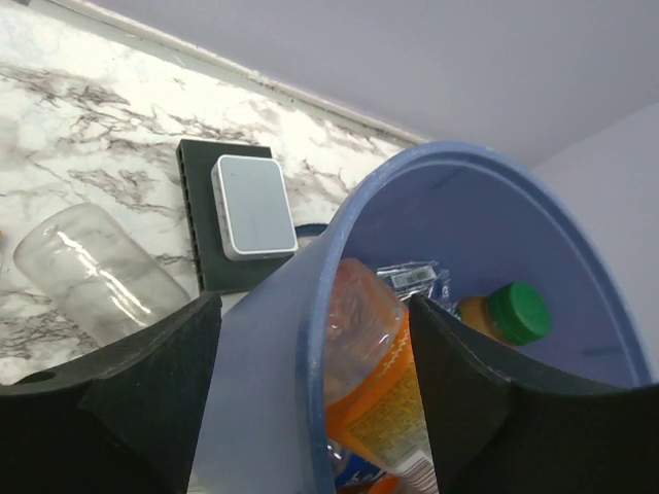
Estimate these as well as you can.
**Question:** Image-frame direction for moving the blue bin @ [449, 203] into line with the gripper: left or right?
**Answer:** left

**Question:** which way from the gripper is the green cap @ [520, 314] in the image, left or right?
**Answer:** right

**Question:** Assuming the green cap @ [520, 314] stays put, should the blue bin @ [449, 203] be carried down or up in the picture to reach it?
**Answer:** down

